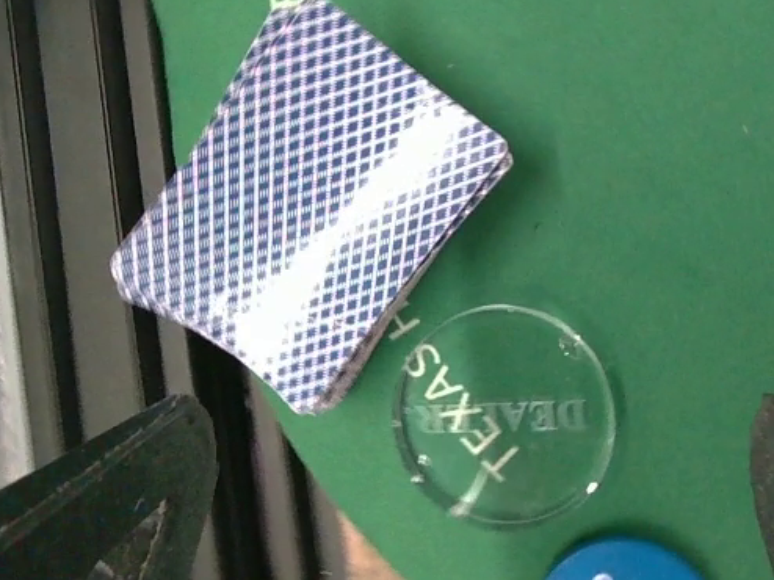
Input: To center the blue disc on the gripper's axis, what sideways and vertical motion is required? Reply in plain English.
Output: The sideways and vertical offset from the gripper's axis to the blue disc is 3 cm to the right and 8 cm down.
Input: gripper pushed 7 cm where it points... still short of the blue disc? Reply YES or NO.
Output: NO
